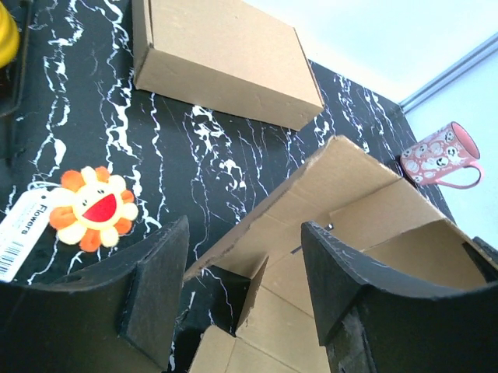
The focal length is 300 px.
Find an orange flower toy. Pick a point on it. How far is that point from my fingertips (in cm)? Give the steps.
Where the fingertips would meet: at (246, 228), depth ≈ 14.9 cm
Orange flower toy: at (89, 208), depth ≈ 24.1 cm
Forward = object depth − fingertip depth = 24.1 − 14.9 = 9.2 cm
Right of the fingertips ≈ -12.6 cm
Down from the fingertips ≈ -0.4 cm
Distance = √(forward² + right² + down²) = √(9.2² + (-12.6)² + (-0.4)²) = 15.6 cm
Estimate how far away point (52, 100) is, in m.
0.288
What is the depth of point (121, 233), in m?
0.263
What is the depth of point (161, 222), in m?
0.293
